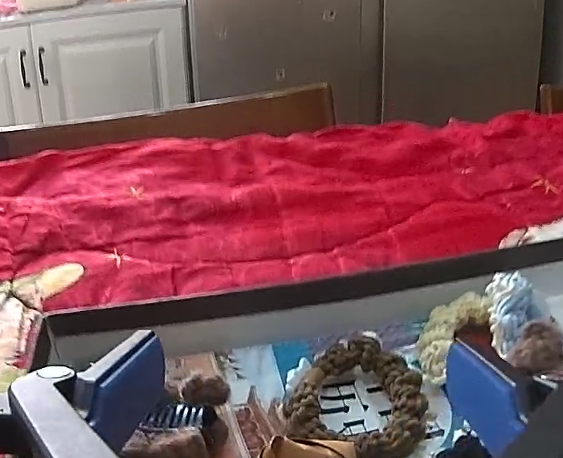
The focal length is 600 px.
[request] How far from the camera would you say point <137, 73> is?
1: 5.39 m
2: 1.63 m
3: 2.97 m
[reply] 2
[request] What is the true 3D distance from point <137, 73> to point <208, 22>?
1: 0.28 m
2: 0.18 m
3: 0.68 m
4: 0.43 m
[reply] 4
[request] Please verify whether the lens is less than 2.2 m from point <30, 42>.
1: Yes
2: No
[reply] 1
